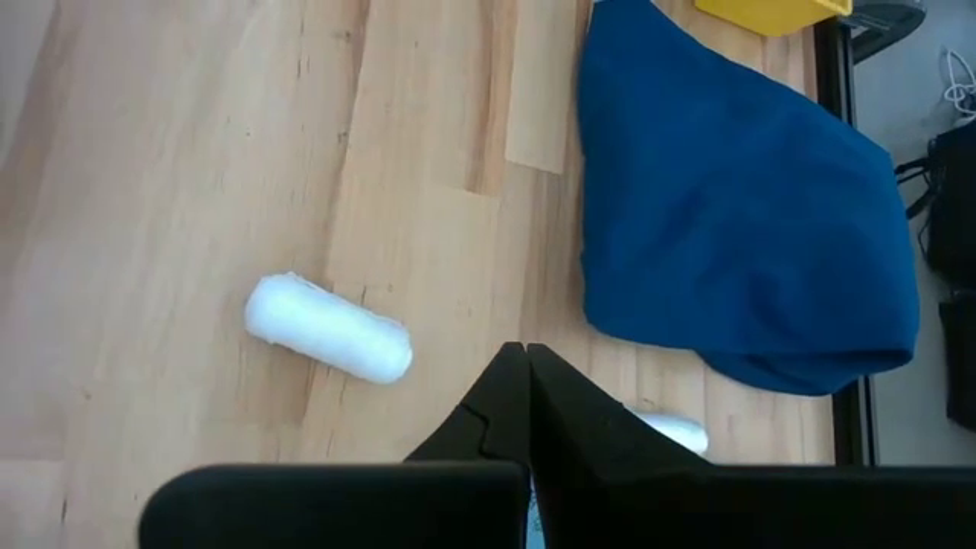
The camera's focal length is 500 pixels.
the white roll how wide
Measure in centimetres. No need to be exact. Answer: 3
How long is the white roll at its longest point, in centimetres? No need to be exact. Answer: 8
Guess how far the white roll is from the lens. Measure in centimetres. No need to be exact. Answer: 23
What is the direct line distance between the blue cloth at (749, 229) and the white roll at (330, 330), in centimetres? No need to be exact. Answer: 24
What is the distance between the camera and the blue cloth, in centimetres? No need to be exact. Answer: 29
